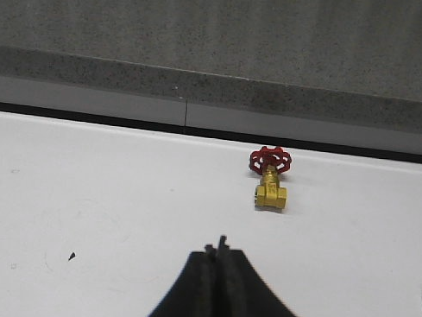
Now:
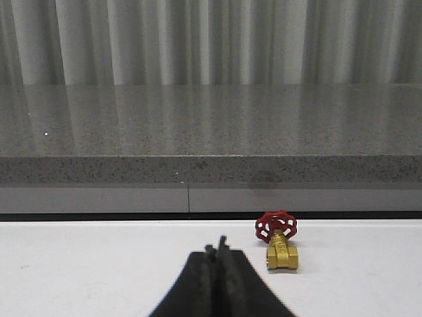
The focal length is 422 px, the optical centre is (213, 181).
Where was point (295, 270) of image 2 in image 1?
[281, 210]
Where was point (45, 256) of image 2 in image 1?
[35, 161]
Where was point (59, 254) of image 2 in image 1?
[49, 160]
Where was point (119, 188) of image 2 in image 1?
[114, 94]
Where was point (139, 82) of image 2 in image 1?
out of view
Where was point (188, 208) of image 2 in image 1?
[184, 122]
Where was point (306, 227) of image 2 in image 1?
[300, 159]
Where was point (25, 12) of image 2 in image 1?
out of view
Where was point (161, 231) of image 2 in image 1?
[155, 144]
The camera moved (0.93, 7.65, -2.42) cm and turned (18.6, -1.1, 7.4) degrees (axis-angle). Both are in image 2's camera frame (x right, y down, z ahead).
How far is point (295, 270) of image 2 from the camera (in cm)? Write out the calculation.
Same point in image 1: (281, 210)
Lens distortion: small
Without the rotation = (281, 210) rotated by (-18.6, 1.1, -7.4) degrees = (308, 345)
Parallax in y = 345 - 270 = 75 px
Pixels from centre = 345 - 181 = 164 px
Depth = (focal length × move down - pixels from centre × move ahead) / parallax = (422 × 7.65 - 164 × (-2.42)) / 75 = (3228.3 - (-396.88)) / 75 = 3625.18 / 75 = 48.3 cm
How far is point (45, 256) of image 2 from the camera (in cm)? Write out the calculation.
Same point in image 1: (35, 161)
Lens distortion: small
Without the rotation = (35, 161) rotated by (-18.6, 1.1, -7.4) degrees = (44, 324)
Parallax in y = 324 - 256 = 68 px
Pixels from centre = 324 - 181 = 143 px
Depth = (focal length × move down - pixels from centre × move ahead) / parallax = (422 × 7.65 - 143 × (-2.42)) / 68 = (3228.3 - (-346.06)) / 68 = 3574.36 / 68 = 52.6 cm
